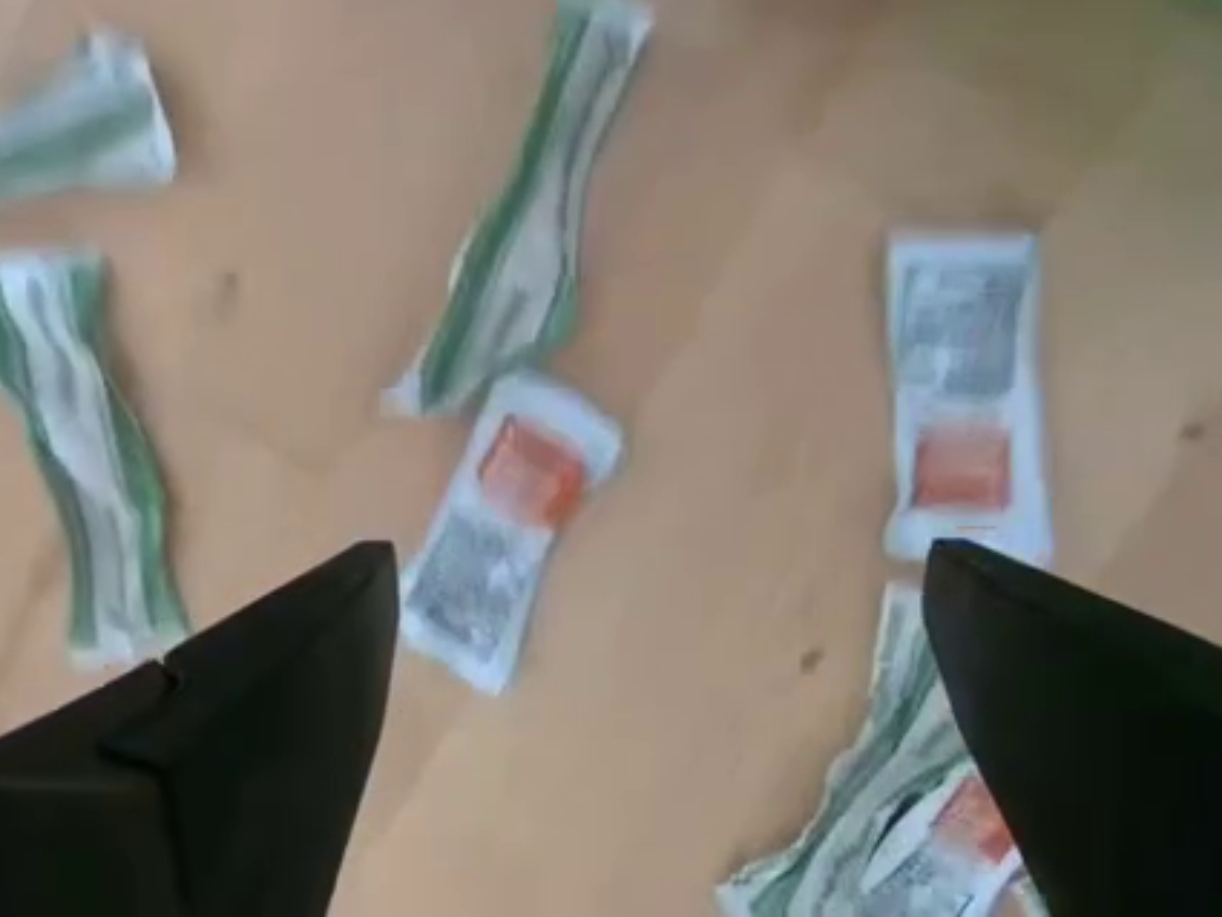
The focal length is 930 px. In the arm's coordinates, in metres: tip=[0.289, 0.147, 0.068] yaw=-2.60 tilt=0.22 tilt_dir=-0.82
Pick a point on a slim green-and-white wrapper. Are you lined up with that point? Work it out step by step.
Slim green-and-white wrapper: pixel (510, 317)
Where the gripper would land: (643, 460)
Offset right in the picture ≈ -0.025 m
Offset up in the picture ≈ 0.028 m
Picture right, in the arm's axes = (cos(yaw), sin(yaw)) = (cos(-2.60), sin(-2.60)) = (-0.857, -0.516)
Picture up, in the arm's axes = (-sin(yaw), cos(yaw)) = (0.516, -0.857)
Move = offset right × picture right + offset up × picture up = -0.025 × (-0.857, -0.516) + 0.028 × (0.516, -0.857) = (0.036, -0.011) m
Target = tip + move = (0.289, 0.147) + (0.036, -0.011) = (0.325, 0.136) m
Length of the move = √(0.036² + (-0.011)²) = 0.038 m
Lined up (within 0.02 m)? 0.038 ≥ 0.02, so no
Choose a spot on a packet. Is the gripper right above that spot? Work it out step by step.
Packet: pixel (541, 455)
Where the gripper would land: (643, 460)
Offset right in the picture ≈ -0.019 m
Offset up in the picture ≈ 0.001 m
Picture right, in the arm's axes = (cos(yaw), sin(yaw)) = (cos(-2.60), sin(-2.60)) = (-0.857, -0.516)
Picture up, in the arm's axes = (-sin(yaw), cos(yaw)) = (0.516, -0.857)
Move = offset right × picture right + offset up × picture up = -0.019 × (-0.857, -0.516) + 0.001 × (0.516, -0.857) = (0.017, 0.009) m
Target = tip + move = (0.289, 0.147) + (0.017, 0.009) = (0.306, 0.156) m
Length of the move = √(0.017² + 0.009²) = 0.019 m
Lined up (within 0.02 m)? 0.019 < 0.02, so yes
